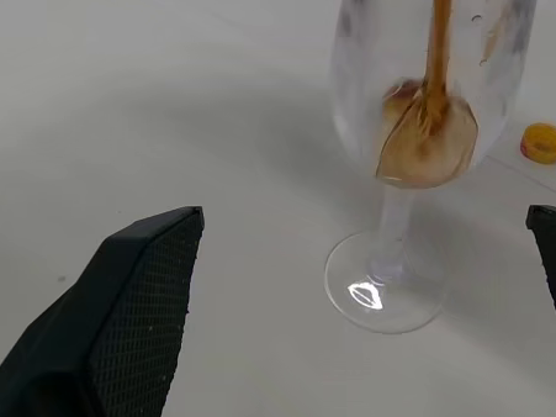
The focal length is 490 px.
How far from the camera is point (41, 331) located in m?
0.065

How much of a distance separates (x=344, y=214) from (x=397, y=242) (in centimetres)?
6.0

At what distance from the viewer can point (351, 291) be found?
26.3 centimetres

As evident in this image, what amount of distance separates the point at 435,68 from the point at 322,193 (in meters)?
0.173

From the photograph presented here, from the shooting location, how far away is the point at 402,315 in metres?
0.252

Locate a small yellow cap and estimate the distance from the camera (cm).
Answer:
(544, 142), 32.7 cm

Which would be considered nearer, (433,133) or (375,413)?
(433,133)

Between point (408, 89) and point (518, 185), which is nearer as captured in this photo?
point (408, 89)

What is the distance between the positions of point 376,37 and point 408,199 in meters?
0.097

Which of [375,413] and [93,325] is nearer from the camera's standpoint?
[93,325]

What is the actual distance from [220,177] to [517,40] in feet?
0.718

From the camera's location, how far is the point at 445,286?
26.1 cm

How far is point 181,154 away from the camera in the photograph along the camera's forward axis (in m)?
0.344

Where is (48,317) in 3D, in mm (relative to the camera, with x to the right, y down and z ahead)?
(-30, 14, 68)

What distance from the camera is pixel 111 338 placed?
65 millimetres

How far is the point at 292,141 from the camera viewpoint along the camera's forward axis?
350mm

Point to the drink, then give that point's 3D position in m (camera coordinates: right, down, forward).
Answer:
(437, 26), at (0.046, -0.053, 0.135)

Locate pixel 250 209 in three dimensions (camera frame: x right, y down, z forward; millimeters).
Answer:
(-16, 0, 306)

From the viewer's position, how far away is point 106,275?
7.2 cm
